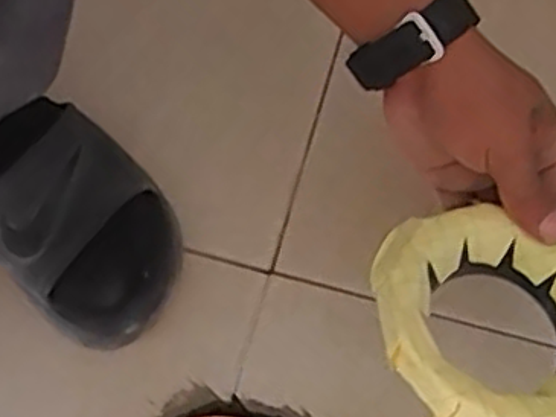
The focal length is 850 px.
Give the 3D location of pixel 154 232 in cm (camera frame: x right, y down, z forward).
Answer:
(-7.8, 1.5, 54.0)

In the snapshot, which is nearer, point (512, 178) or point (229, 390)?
point (512, 178)

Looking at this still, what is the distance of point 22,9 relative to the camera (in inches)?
11.22

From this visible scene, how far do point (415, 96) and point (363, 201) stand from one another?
0.504 ft

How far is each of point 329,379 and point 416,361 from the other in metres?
0.137

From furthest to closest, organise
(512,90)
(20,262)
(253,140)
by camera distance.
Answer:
(253,140) > (20,262) > (512,90)

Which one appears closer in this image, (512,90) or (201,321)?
(512,90)

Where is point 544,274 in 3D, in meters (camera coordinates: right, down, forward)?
(0.139, 0.034, 0.445)

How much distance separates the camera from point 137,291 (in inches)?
20.77

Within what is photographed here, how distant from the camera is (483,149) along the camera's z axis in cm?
42.7

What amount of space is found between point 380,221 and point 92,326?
0.198 m

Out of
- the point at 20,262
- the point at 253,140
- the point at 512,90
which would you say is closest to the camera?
the point at 512,90

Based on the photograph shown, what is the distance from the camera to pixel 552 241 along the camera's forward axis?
43.3 centimetres

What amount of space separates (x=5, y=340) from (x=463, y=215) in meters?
0.294

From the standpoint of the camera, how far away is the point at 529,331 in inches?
20.53

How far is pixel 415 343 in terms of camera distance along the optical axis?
1.309 ft

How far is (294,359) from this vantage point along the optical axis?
0.532 m

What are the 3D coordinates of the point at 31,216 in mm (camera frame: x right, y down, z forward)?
(-148, 5, 513)

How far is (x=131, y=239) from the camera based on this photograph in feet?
1.760

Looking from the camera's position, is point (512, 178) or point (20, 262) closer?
point (512, 178)

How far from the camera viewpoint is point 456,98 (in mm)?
424

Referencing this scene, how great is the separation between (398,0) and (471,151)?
8.5cm

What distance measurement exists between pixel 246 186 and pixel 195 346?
0.114 meters
